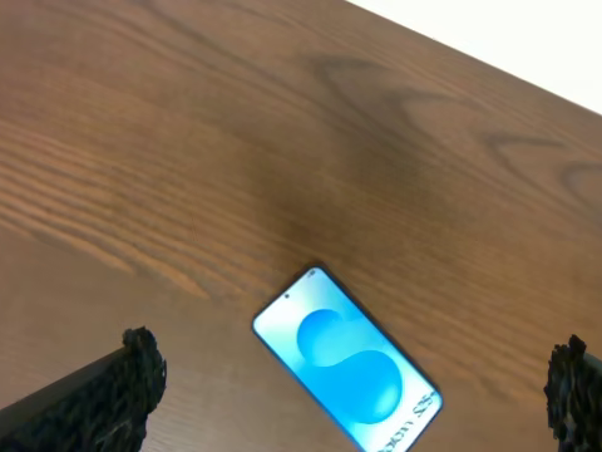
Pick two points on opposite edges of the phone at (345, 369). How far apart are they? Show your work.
Physical size: about 7.3 cm
Edge pixels: (315, 398), (383, 334)
Apparent size = sqrt((383 - 315)^2 + (398 - 334)^2) = 93 px
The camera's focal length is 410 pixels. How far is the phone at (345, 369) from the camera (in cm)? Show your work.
Distance from the camera = focal length * physical size / apparent size = 410 * 7.3 / 93 = 32.2 cm
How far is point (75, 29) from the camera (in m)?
0.362
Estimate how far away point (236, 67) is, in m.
0.391
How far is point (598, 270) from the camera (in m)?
0.425
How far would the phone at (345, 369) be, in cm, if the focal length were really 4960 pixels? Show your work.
Distance from the camera = focal length * physical size / apparent size = 4960 * 7.3 / 93 = 389.3 cm
